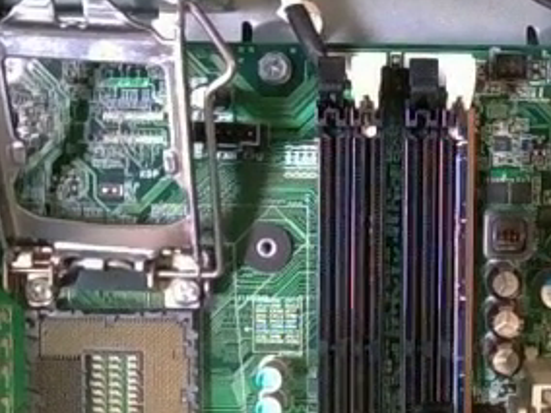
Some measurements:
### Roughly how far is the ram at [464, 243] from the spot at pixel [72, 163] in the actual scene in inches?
3.8 inches

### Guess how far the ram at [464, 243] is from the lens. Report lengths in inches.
6.6 inches

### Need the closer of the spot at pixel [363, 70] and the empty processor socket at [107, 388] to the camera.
The spot at pixel [363, 70]

